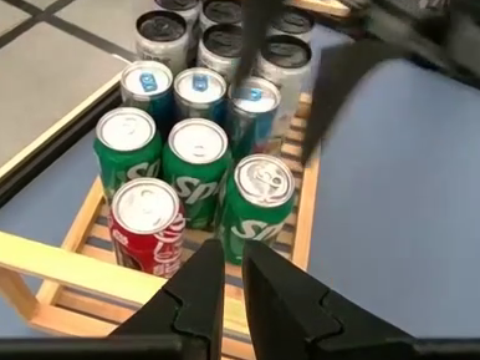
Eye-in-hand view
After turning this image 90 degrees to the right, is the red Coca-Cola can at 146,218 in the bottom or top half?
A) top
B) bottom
A)
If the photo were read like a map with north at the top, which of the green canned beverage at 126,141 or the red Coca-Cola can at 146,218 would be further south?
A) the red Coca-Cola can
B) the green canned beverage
A)
